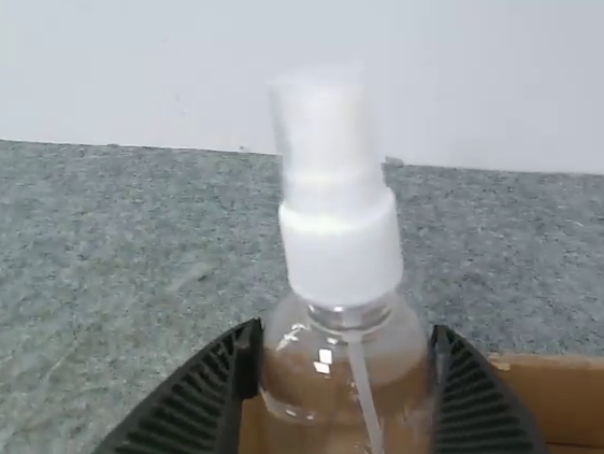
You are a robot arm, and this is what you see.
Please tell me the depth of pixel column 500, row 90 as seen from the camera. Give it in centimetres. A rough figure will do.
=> 36 centimetres
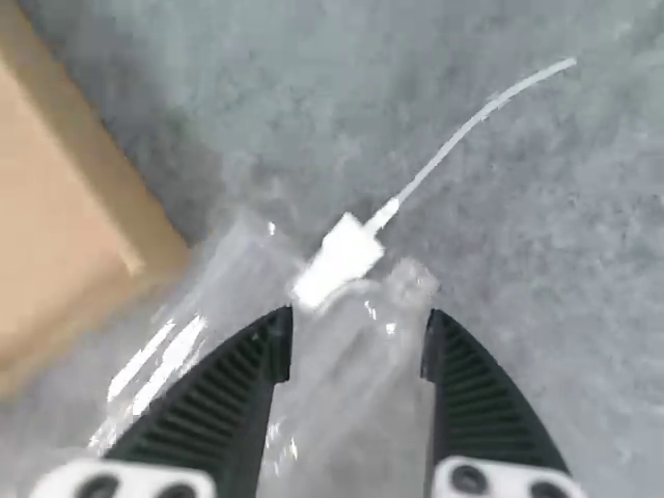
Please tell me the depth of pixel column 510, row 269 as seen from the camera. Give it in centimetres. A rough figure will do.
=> 21 centimetres
